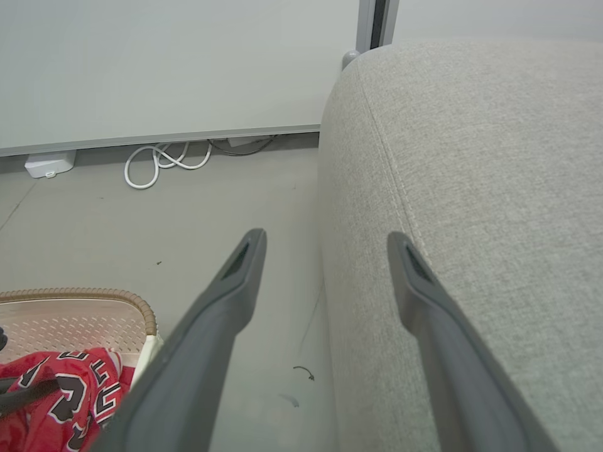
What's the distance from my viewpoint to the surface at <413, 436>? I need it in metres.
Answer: 0.128 metres.
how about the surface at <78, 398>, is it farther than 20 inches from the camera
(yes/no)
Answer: No.
